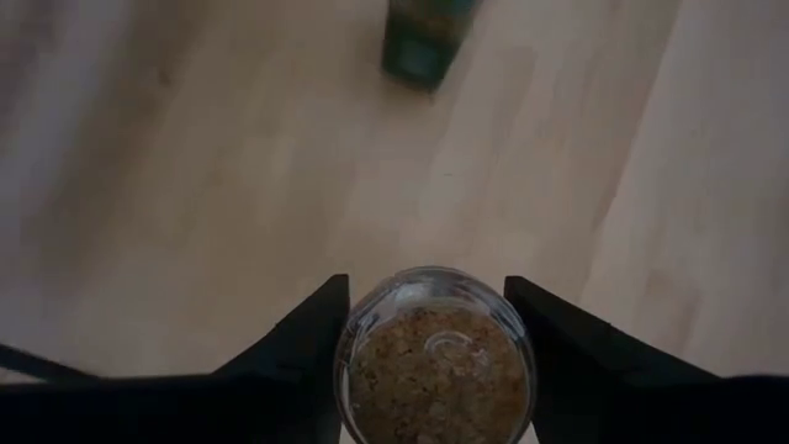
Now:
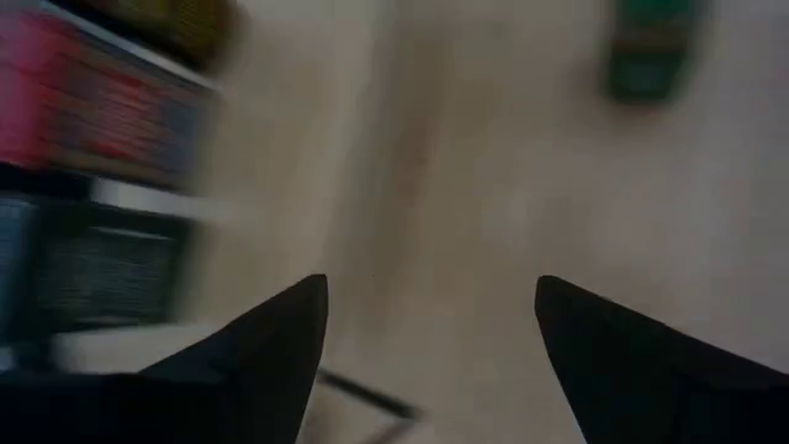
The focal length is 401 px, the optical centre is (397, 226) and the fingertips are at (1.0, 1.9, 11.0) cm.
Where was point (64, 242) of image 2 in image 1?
out of view
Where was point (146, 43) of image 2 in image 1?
out of view
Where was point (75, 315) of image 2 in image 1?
out of view
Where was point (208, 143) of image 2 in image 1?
out of view
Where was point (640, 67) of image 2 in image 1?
[414, 44]
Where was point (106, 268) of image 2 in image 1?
out of view
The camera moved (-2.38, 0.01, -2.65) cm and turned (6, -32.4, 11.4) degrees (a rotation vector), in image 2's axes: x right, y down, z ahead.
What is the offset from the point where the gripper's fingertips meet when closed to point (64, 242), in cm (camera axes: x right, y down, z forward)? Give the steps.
Same point in image 1: out of view, so can't triangulate
Estimated depth ≈ 16.0 cm
Right of the camera ≈ -13.5 cm
Down from the camera ≈ 0.6 cm
Offset = (right, down, depth) - fingertips = (-13.5, 0.6, 16.0) - (1.0, 1.9, 11.0) = (-14.5, -1.3, 5.0) cm
Between the fingers? no
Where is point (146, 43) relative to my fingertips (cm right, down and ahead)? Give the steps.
Same point in image 1: out of view, so can't triangulate
Estimated depth ≈ 19.2 cm
Right of the camera ≈ -12.2 cm
Down from the camera ≈ -8.9 cm
Offset = (right, down, depth) - fingertips = (-12.2, -8.9, 19.2) - (1.0, 1.9, 11.0) = (-13.2, -10.8, 8.2) cm
Between the fingers? no
